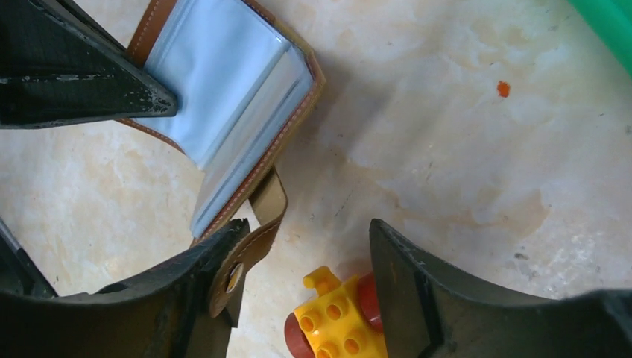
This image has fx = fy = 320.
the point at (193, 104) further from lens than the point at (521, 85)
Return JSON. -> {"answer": true}
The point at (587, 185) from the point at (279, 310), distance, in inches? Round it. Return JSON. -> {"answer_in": 6}
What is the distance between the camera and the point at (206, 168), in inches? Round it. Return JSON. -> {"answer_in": 8}
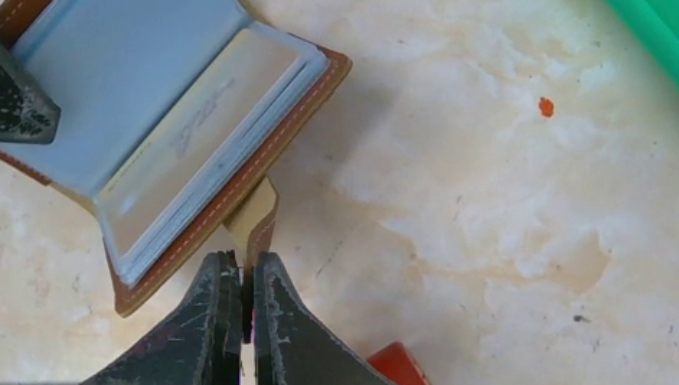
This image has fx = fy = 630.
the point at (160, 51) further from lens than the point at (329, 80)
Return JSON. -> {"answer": true}
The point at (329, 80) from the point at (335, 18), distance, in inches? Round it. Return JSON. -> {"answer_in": 3}
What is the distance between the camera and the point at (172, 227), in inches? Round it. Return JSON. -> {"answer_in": 7}
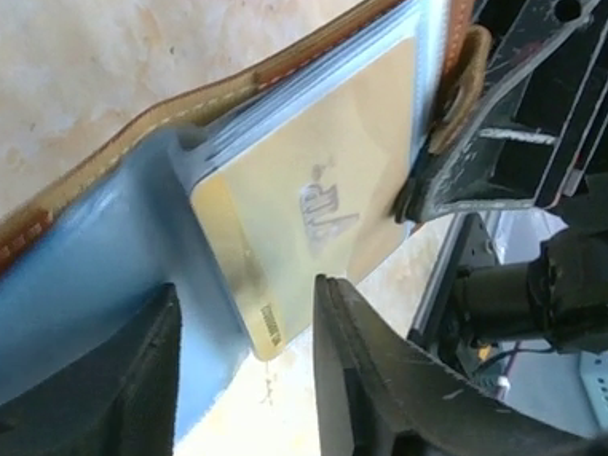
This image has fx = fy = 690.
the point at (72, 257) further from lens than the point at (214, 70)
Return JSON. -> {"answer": false}
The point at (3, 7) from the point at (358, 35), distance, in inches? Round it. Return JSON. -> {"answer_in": 7}
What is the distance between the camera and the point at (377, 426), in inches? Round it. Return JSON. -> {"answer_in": 3}
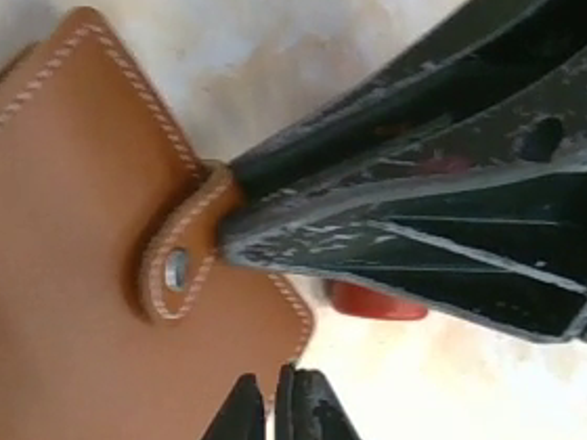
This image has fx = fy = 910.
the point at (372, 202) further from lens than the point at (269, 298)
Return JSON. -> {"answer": false}
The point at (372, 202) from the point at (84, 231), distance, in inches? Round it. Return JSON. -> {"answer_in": 2}
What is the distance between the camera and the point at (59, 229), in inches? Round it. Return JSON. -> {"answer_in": 7}
